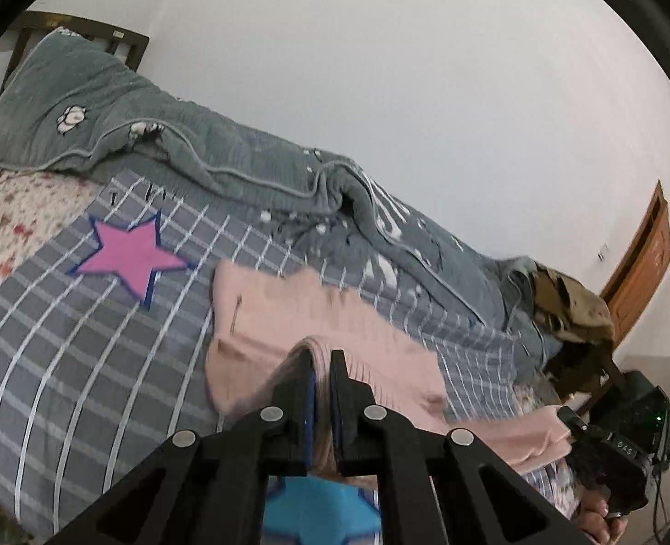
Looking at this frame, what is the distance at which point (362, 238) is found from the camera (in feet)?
1.938

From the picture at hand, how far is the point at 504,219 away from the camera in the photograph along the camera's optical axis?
3.179 feet

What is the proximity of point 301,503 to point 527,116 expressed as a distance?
128.9 cm

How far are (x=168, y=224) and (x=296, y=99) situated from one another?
24.82 inches

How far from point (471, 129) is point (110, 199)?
1.044m

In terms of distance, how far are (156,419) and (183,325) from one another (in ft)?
0.395

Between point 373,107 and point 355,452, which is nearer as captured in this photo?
point 355,452

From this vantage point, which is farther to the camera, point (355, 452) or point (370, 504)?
point (370, 504)

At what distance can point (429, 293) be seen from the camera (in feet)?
2.095

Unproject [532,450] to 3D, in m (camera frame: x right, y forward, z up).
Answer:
(0.139, 0.129, -0.119)

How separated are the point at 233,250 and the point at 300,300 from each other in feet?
0.460

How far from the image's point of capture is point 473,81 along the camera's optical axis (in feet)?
2.438

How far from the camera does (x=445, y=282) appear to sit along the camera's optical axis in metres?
0.649

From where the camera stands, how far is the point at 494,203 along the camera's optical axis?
0.940 metres

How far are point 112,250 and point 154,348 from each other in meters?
0.165

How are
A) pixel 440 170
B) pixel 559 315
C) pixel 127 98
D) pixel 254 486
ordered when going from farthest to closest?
pixel 440 170
pixel 559 315
pixel 127 98
pixel 254 486

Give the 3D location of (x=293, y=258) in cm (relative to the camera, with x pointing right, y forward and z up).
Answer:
(-7.6, 52.1, 2.6)

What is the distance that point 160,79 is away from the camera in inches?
26.81

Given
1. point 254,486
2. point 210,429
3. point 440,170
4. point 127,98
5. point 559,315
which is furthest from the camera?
point 440,170

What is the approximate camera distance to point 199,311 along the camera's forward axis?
310 mm

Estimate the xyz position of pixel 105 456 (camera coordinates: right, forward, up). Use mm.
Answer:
(-174, 126, -139)

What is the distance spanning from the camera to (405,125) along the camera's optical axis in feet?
2.690

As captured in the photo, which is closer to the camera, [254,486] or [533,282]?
[254,486]
